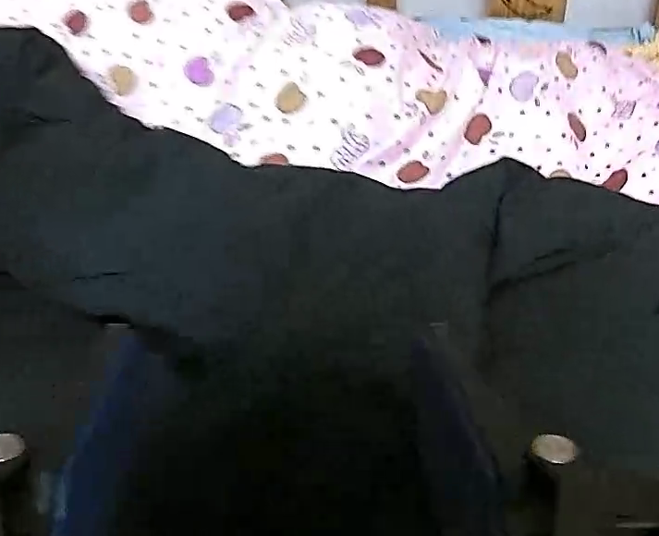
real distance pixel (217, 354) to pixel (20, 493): 11.6 centimeters
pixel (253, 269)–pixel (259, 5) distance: 20.6 centimeters
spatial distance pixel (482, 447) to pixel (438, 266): 12.5 centimeters
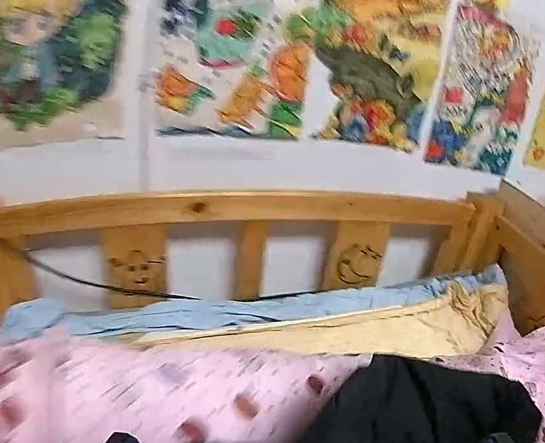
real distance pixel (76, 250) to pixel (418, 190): 71.1 centimeters
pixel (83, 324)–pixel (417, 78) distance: 76.9 centimeters
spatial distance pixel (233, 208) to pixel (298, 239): 16.0 centimeters
